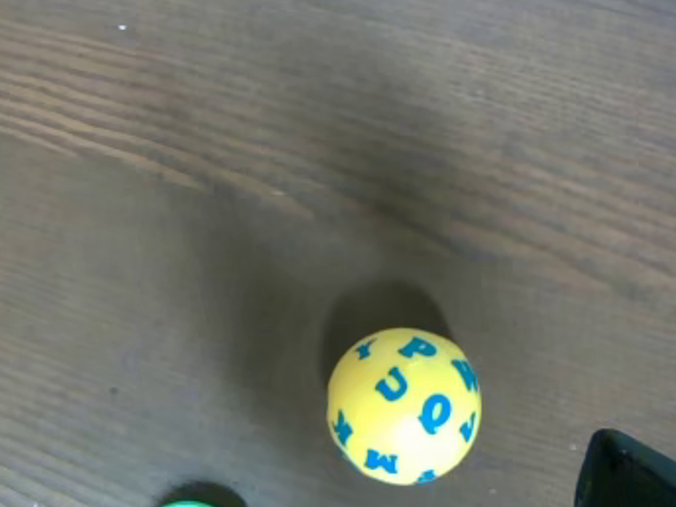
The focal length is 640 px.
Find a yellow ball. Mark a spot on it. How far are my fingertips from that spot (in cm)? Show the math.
Where the fingertips would meet: pixel (259, 465), depth ≈ 9.5 cm
Yellow ball: pixel (403, 392), depth ≈ 24.9 cm
Forward = object depth - fingertip depth = 24.9 - 9.5 = 15.4 cm
Right of the fingertips ≈ 5.5 cm
Down from the fingertips ≈ 2.6 cm
Straight-line distance = √(forward² + right² + down²) = √(15.4² + 5.5² + 2.6²) = 16.6 cm
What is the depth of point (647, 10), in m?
0.40
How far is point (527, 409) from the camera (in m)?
0.31
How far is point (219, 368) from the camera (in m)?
0.32
